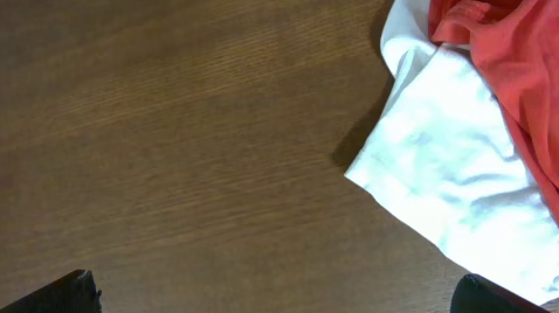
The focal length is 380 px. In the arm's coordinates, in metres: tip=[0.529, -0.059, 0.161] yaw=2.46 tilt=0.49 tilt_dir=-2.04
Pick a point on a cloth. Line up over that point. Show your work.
Cloth: pixel (557, 30)
Where the gripper would land: (302, 216)
Error right in the picture ≈ 0.142 m
Error up in the picture ≈ 0.109 m
Picture right, in the arm's axes = (cos(yaw), sin(yaw)) = (cos(2.46), sin(2.46)) = (-0.777, 0.630)
Picture up, in the arm's axes = (-sin(yaw), cos(yaw)) = (-0.630, -0.777)
Move = error right × picture right + error up × picture up = 0.142 × (-0.777, 0.630) + 0.109 × (-0.630, -0.777) = (-0.179, 0.005) m
Goal = tip + move = (0.529, -0.059) + (-0.179, 0.005) = (0.350, -0.054) m
Distance to move = √((-0.179)² + 0.005²) = 0.179 m
Lined up before moving (within 0.02 m)? 0.179 ≥ 0.02, so no
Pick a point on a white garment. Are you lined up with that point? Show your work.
White garment: pixel (440, 169)
Where the gripper would land: (302, 216)
Error right in the picture ≈ 0.086 m
Error up in the picture ≈ 0.032 m
Picture right, in the arm's axes = (cos(yaw), sin(yaw)) = (cos(2.46), sin(2.46)) = (-0.777, 0.630)
Picture up, in the arm's axes = (-sin(yaw), cos(yaw)) = (-0.630, -0.777)
Move = error right × picture right + error up × picture up = 0.086 × (-0.777, 0.630) + 0.032 × (-0.630, -0.777) = (-0.087, 0.029) m
Goal = tip + move = (0.529, -0.059) + (-0.087, 0.029) = (0.442, -0.030) m
Distance to move = √((-0.087)² + 0.029²) = 0.092 m
Lined up (within 0.02 m)? 0.092 ≥ 0.02, so no
